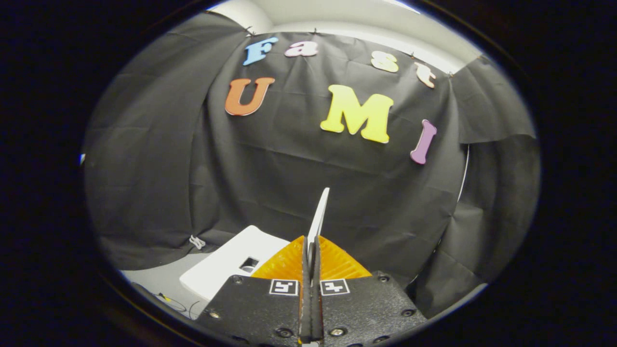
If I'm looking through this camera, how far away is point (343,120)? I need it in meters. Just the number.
0.821

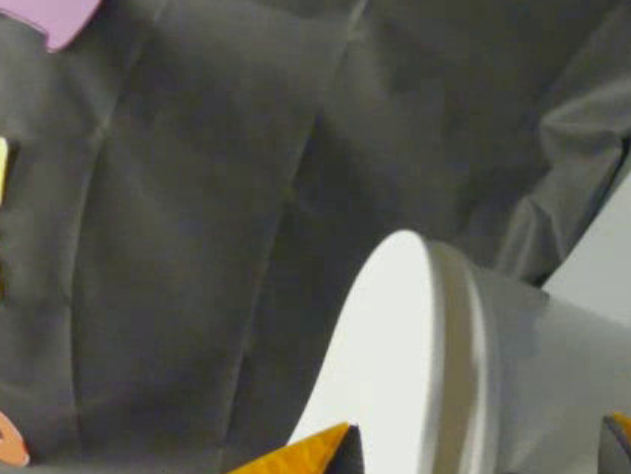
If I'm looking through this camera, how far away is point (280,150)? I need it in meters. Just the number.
0.896

